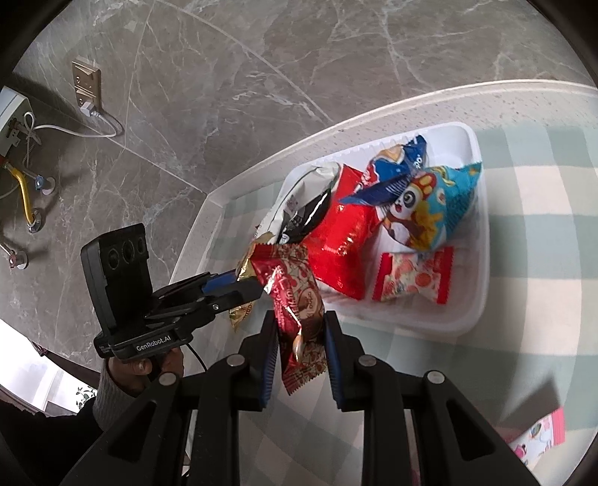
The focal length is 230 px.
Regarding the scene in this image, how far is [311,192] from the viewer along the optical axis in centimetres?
28.2

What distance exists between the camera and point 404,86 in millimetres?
169

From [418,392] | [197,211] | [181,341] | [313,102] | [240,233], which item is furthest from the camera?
[197,211]

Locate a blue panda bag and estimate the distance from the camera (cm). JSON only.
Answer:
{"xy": [430, 209], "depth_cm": 13.2}

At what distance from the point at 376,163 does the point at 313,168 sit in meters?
0.148

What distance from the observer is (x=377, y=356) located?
16.8 centimetres

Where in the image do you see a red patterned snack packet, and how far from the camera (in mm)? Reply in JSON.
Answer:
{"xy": [295, 295], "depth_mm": 110}

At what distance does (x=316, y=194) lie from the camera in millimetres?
283

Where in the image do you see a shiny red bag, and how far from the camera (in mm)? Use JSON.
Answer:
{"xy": [340, 247], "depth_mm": 195}

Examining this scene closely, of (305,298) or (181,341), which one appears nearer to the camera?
(305,298)

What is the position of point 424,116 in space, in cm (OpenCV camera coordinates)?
(13.4, -14.3, 18.1)

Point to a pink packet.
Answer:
[538, 434]

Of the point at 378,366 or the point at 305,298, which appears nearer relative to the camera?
the point at 378,366

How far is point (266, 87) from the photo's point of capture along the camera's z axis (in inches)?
8.98

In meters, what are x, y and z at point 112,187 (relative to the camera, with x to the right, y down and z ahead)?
(-0.495, -0.170, 0.433)

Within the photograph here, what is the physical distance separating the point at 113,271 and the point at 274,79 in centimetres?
26.6

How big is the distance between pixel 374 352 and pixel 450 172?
161 millimetres

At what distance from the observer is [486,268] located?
110 mm

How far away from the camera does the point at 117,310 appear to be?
13.9cm

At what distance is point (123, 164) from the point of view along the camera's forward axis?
44.4 cm

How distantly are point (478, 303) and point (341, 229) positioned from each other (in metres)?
0.129
